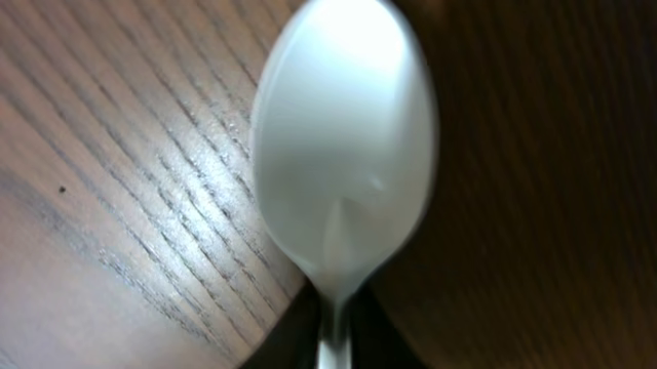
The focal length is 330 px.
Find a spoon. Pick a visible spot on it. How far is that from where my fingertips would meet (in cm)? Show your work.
Where the fingertips would meet: pixel (328, 302), depth ~ 9.5 cm
Spoon: pixel (345, 131), depth ~ 7.1 cm
Ahead = object depth - fingertip depth = 7.1 - 9.5 = -2.4 cm
Right of the fingertips ~ 0.4 cm
Down from the fingertips ~ -4.5 cm
Total distance = sqrt(ahead**2 + right**2 + down**2) = sqrt((-2.4)**2 + 0.4**2 + (-4.5)**2) = 5.1 cm
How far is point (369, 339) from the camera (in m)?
0.063
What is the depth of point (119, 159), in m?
0.081
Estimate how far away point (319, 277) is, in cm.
8.4
